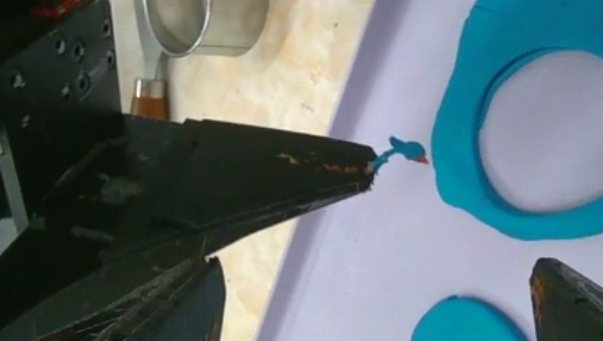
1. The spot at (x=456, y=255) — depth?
About 254 mm.
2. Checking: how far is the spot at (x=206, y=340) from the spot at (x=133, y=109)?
About 311 mm.
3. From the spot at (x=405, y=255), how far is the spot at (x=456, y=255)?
About 29 mm.
